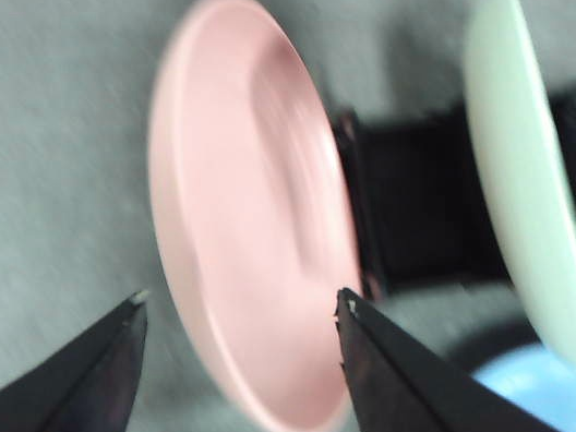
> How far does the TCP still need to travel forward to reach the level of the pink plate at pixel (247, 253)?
115 mm
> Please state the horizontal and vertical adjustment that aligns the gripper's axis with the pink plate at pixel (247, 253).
right by 1 mm, down by 47 mm
